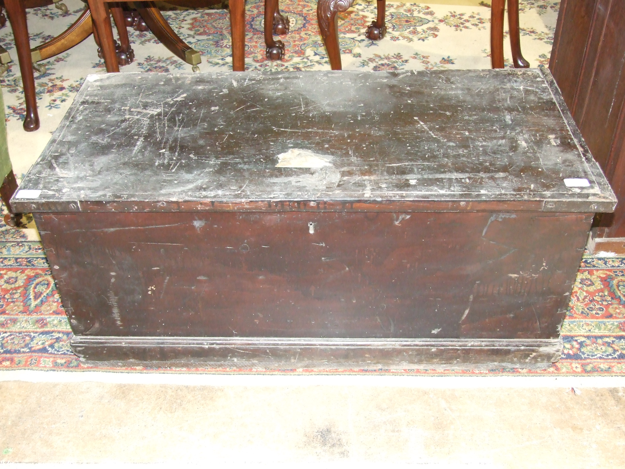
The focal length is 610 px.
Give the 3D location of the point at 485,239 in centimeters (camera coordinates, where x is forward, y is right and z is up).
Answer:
(132, 38, -1)

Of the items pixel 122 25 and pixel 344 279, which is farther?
pixel 122 25

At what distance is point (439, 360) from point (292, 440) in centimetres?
41

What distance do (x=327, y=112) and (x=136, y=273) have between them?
61 cm

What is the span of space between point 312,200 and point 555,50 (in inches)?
48.9

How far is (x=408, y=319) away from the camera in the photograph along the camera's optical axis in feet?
4.78

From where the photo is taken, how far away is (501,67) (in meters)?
2.49

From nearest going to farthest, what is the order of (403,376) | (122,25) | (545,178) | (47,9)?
(545,178), (403,376), (122,25), (47,9)

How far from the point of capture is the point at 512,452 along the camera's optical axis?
4.46ft

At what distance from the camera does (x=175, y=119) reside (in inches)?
59.7

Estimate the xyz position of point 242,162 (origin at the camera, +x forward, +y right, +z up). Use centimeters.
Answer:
(137, -16, 16)

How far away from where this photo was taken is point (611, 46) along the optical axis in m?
1.68

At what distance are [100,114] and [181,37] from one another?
160 centimetres

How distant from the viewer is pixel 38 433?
4.63 ft

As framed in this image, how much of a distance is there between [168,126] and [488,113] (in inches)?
31.0

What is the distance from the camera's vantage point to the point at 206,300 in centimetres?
144

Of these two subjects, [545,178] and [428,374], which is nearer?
[545,178]

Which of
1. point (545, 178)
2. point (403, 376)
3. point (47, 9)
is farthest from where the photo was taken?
point (47, 9)

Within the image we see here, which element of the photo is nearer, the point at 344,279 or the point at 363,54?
the point at 344,279

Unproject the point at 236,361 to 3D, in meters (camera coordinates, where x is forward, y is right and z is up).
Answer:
(1.55, -0.19, -0.32)

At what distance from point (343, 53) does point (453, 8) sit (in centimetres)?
78

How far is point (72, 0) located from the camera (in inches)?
133

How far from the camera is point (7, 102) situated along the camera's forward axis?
2592 millimetres
